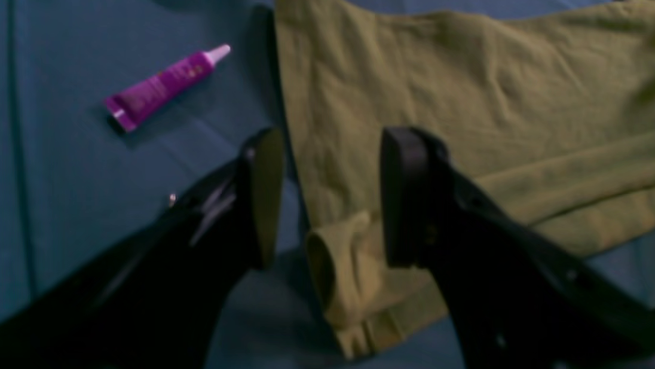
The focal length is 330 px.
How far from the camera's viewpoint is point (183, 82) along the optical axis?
21.6 centimetres

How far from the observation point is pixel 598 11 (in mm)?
326

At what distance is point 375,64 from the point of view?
0.26 metres

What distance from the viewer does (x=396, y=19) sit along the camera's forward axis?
0.904ft

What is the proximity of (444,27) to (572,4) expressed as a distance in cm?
18.0

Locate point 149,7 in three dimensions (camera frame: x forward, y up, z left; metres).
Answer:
(0.236, 0.126, 0.127)

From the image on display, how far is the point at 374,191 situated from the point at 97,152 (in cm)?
18.0

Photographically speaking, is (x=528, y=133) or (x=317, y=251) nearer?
(x=317, y=251)

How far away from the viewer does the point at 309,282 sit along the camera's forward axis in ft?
0.70

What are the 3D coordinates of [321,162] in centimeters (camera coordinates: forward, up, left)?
(23.3, 1.5, 0.4)

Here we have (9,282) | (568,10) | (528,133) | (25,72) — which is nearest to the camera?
(9,282)

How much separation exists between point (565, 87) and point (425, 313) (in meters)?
0.26

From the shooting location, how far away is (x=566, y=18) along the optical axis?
31.8cm

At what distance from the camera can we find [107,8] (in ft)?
0.75

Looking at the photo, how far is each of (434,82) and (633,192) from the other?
0.692 ft

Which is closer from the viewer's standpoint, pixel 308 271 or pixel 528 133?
pixel 308 271

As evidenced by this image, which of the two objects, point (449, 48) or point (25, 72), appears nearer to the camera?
point (25, 72)

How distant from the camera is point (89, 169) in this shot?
0.20 metres

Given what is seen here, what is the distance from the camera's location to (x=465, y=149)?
0.26m

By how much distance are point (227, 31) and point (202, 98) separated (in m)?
0.06

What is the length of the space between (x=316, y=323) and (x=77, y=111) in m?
0.20

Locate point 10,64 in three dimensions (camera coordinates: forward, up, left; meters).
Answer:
(0.208, 0.075, 0.198)

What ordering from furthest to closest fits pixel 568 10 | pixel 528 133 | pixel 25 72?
pixel 568 10 > pixel 528 133 > pixel 25 72
